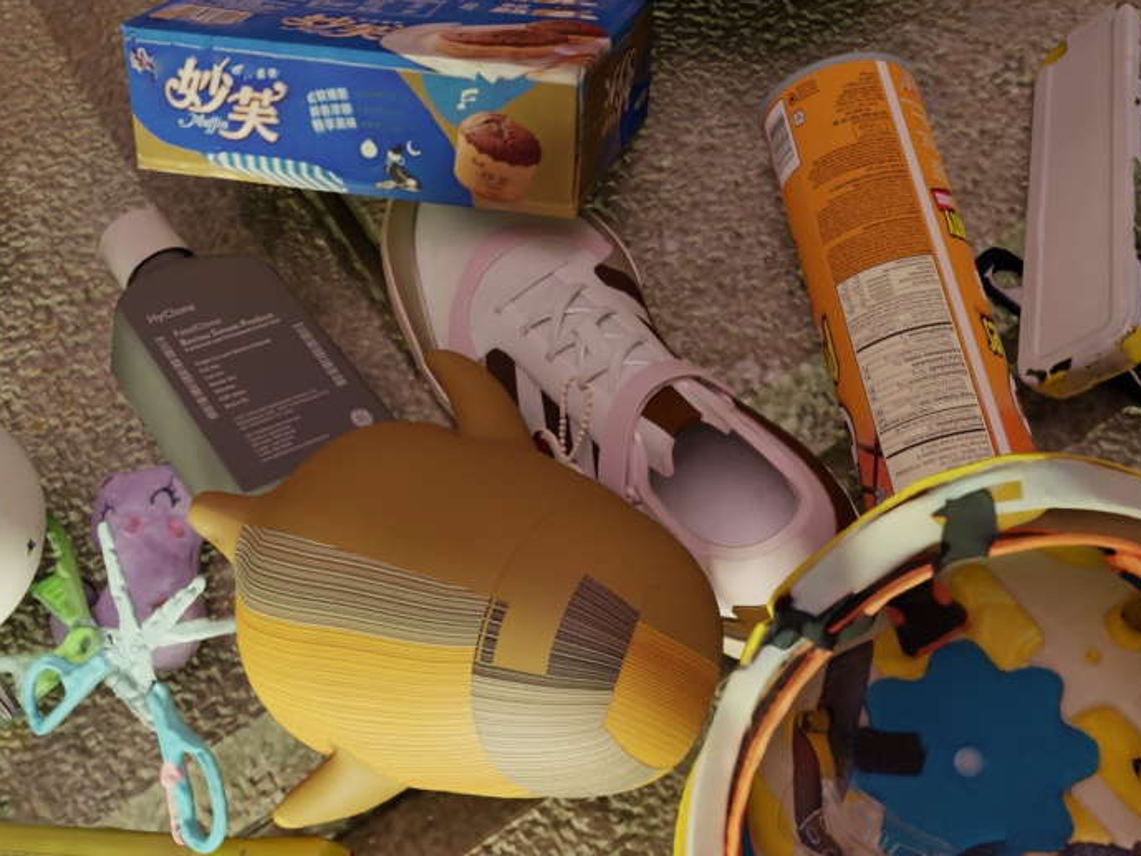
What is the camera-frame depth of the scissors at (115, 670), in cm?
60.8
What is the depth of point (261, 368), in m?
0.670
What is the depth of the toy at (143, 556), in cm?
67.9
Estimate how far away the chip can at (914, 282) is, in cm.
66.2
